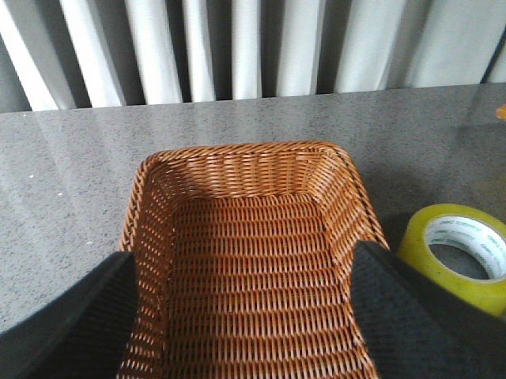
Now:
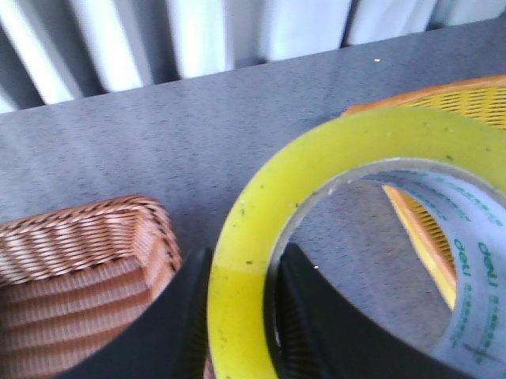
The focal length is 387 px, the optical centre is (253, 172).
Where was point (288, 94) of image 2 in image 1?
[434, 108]
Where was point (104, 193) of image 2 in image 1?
hidden
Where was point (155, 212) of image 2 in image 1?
[338, 152]
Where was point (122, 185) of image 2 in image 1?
hidden
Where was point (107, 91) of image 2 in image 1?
[279, 97]
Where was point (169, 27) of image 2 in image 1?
[340, 48]
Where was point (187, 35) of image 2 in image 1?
[354, 53]
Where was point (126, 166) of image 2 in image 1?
hidden
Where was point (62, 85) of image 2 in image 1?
[251, 85]
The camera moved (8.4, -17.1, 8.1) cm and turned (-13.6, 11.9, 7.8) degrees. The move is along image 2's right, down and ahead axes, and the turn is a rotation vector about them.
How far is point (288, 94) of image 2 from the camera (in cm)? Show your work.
Match in image 1: (434, 108)
Lens distortion: small
Without the rotation = (434, 108) rotated by (13.6, -11.9, -7.8) degrees = (337, -3)
Disparity in y = -3 − 94 = -97 px
Pixels from centre = -3 − 172 = -175 px
Depth = (focal length × move down − pixels from centre × move ahead) ÷ disparity = (387 × (-17.1) − (-175) × 8.1) ÷ (-97) = (-6617.7 − (-1417.5)) ÷ (-97) = -5200.2 ÷ (-97) = 53.6 cm
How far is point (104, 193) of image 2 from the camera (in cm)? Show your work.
Match in image 1: hidden, so can't triangulate
Depth by eye ≈ 44.4 cm
